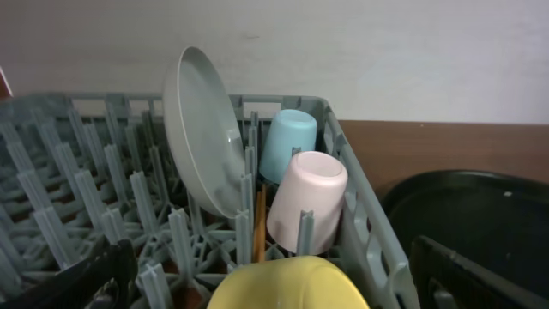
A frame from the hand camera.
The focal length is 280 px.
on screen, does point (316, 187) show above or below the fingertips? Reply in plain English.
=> Point (316, 187) appears above the fingertips in the photo.
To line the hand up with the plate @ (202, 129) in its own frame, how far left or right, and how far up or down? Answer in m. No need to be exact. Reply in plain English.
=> Shift 0.09 meters left and 0.04 meters down.
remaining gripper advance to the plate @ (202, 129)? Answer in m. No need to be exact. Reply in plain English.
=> That'd be 0.24 meters.
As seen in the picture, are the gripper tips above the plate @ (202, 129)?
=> No.
